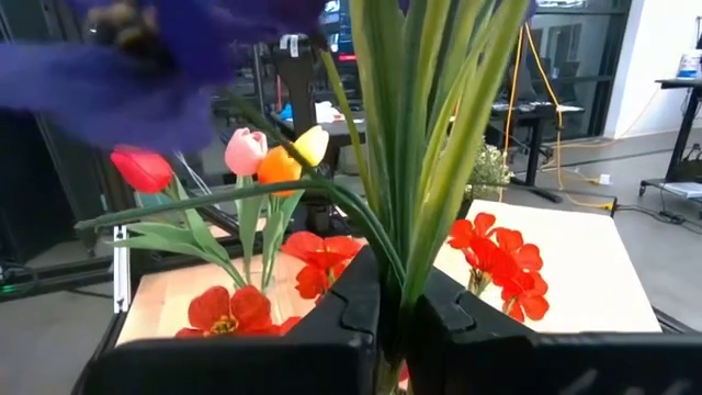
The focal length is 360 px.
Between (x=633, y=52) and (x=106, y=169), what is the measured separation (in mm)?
5731

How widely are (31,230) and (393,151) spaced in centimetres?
303.6

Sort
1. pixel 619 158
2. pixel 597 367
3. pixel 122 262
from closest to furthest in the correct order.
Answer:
pixel 597 367, pixel 122 262, pixel 619 158

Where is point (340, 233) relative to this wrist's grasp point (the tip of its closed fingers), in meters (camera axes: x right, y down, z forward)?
(-0.048, 0.061, 0.667)

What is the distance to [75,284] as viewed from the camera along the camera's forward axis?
63.8 cm

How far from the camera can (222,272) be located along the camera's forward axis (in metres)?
0.677

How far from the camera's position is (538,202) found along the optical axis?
2.954 metres

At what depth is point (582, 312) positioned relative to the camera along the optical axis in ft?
1.071

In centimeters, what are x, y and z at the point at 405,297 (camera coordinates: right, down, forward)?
(1.1, 2.3, 8.0)

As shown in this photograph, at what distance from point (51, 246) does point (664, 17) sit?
6.549 m

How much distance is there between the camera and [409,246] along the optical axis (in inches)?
3.37

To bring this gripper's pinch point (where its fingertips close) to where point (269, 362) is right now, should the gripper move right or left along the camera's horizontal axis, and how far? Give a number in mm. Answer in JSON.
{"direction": "left", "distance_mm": 19}

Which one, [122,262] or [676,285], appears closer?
[122,262]

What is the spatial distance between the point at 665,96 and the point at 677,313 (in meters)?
4.018

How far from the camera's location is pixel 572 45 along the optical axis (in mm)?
4344

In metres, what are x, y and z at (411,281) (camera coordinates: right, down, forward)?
(0.012, 0.019, 0.078)

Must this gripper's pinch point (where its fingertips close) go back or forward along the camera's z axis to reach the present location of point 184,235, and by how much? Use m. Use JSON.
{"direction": "forward", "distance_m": 0.233}

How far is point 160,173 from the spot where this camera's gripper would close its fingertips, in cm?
24.7

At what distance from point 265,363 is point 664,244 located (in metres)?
3.111

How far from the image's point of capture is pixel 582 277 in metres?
0.378

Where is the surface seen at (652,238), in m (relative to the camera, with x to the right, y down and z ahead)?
(2.040, 0.290, 2.422)

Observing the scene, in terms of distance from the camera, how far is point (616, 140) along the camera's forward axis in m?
4.702

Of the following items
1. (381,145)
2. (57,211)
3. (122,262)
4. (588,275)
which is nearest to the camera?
(381,145)

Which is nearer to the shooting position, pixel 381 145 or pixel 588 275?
pixel 381 145

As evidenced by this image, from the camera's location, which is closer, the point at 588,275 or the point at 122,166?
the point at 122,166

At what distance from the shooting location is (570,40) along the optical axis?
431.6 cm

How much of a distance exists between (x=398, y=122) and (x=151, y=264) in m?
0.743
